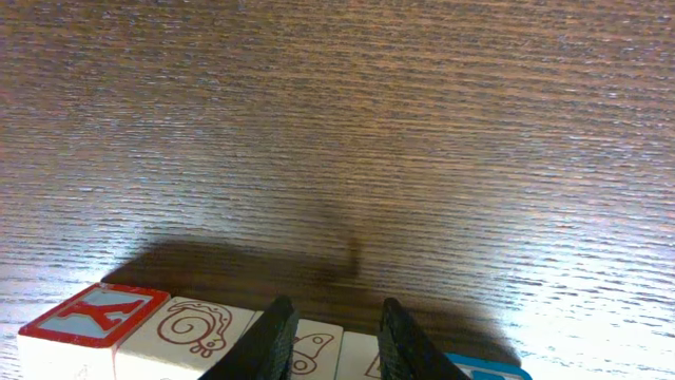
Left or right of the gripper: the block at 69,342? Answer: left
